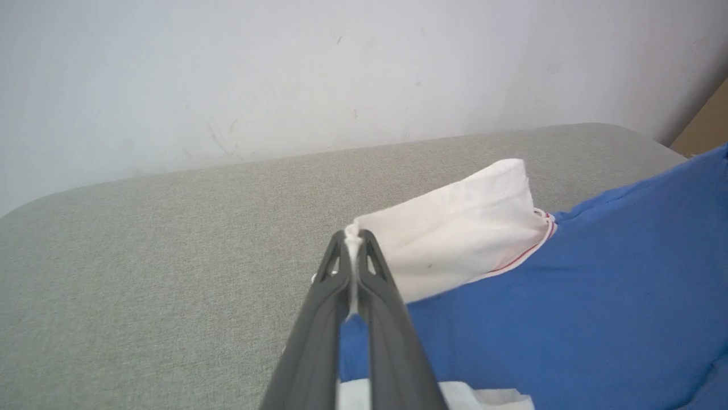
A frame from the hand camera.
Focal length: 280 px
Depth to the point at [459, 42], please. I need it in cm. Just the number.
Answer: 49.2
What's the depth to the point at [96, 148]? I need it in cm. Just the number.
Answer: 47.7
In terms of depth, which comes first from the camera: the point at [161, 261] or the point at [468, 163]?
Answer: point at [161, 261]
